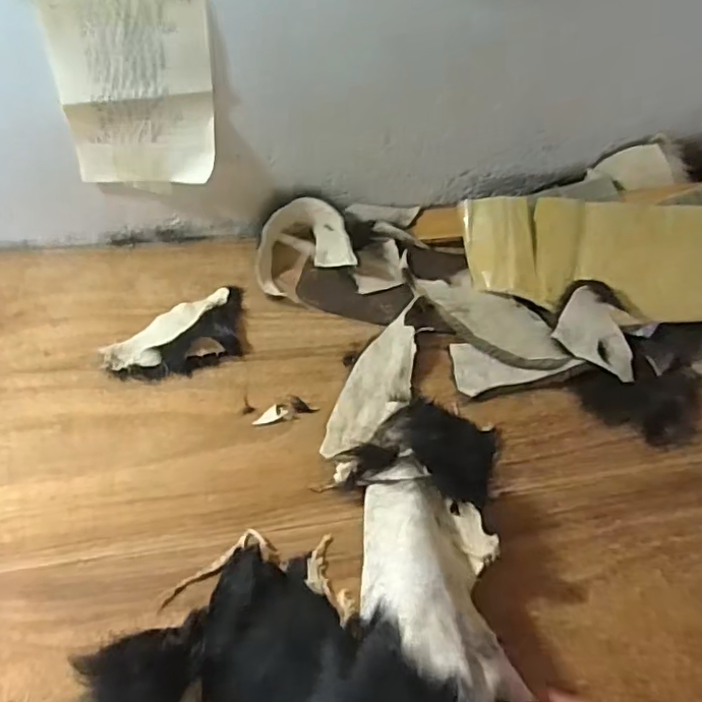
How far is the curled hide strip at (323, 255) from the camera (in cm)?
67.3
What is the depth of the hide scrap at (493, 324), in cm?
64.4
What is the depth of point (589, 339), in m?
0.60
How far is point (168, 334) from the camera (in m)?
0.59
